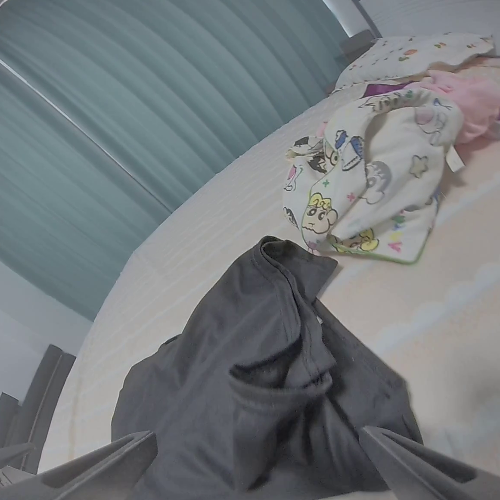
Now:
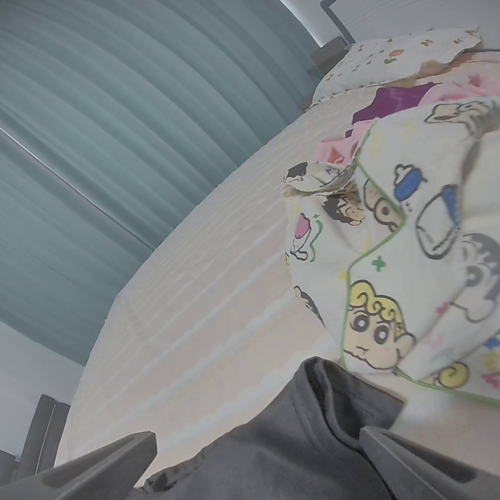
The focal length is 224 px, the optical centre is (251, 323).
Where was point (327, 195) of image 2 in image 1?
[313, 155]
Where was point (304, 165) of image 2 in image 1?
[306, 139]
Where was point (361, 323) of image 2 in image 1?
[312, 212]
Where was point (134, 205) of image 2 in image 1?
[158, 169]
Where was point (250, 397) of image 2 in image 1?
hidden
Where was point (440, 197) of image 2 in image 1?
[350, 142]
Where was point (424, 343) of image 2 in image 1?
[345, 218]
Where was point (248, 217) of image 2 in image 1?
[262, 180]
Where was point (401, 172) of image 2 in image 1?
[338, 134]
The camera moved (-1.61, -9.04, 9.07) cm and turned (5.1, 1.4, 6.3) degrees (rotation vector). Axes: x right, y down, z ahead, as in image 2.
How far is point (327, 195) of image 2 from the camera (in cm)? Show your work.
In image 1: (313, 155)
Lens distortion: too large to triangulate
Estimated depth ≈ 17.2 cm
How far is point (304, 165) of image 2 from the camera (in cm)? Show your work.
In image 1: (306, 139)
Lens distortion: too large to triangulate
Estimated depth ≈ 25.2 cm
